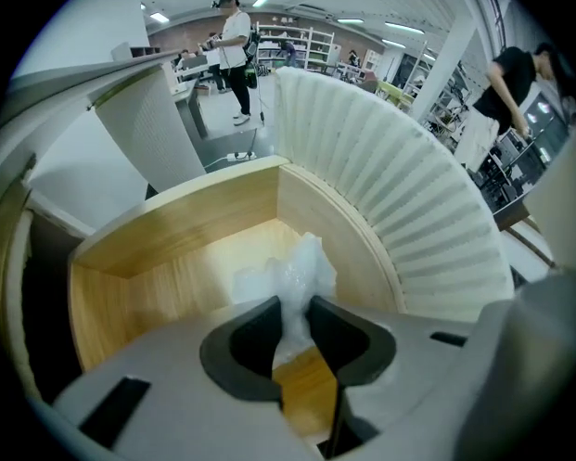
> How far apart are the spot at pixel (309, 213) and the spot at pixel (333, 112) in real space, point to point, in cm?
9.3 centimetres.
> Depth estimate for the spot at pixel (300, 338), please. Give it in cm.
9.3 centimetres.
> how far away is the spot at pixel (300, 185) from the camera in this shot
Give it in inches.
4.8 inches.
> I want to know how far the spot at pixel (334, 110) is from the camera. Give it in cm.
6.7 centimetres.
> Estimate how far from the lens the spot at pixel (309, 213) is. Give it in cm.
14.3 centimetres.
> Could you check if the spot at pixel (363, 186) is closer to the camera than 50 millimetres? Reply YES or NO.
NO.
